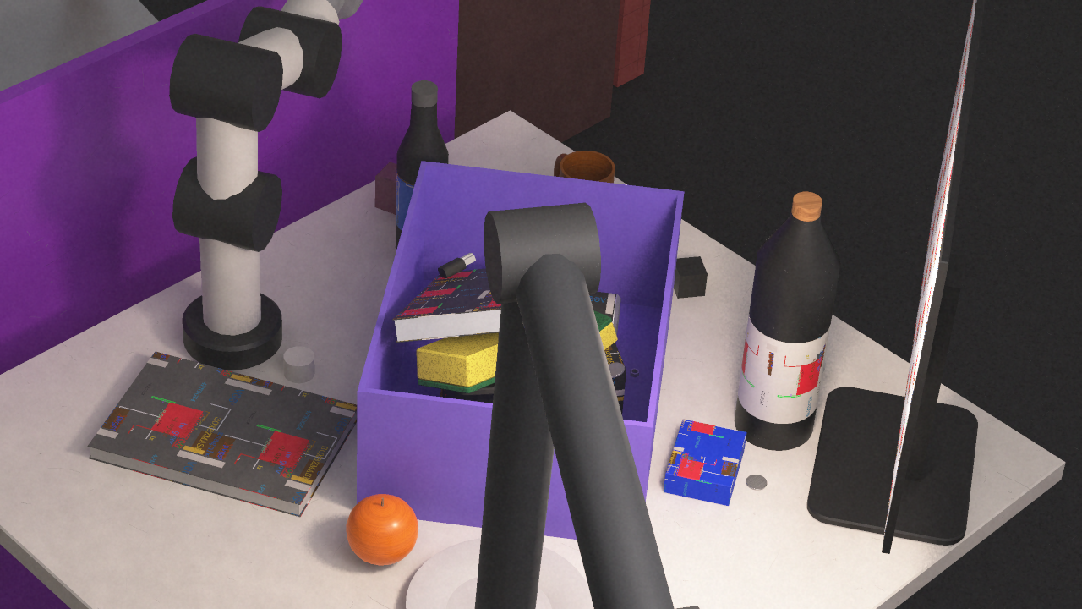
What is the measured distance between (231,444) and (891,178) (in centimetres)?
212.4

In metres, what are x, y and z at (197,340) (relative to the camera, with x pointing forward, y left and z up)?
(2.704, 0.383, -0.040)

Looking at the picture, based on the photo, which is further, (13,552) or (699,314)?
(699,314)

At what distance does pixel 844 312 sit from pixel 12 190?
180.2 cm

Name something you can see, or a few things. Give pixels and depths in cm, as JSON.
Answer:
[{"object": "book", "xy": [225, 433], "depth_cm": 261.0}, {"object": "plug", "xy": [456, 266], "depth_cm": 269.0}]

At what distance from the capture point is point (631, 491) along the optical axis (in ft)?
5.606

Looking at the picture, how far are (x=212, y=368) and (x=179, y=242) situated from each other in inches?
13.02

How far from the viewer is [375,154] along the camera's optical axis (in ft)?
10.397

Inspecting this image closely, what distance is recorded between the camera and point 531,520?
2051mm

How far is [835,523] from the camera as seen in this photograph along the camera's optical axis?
2572mm

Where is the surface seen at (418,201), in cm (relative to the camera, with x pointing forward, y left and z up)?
(271.0, 13.7, 11.5)

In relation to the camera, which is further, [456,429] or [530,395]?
[456,429]

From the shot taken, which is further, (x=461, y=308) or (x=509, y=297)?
(x=461, y=308)

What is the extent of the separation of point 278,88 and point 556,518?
21.26 inches

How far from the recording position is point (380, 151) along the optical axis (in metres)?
3.174

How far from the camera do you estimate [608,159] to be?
2.883m

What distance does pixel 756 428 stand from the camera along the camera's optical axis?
2651mm

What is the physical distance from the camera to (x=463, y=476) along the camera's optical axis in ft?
8.211
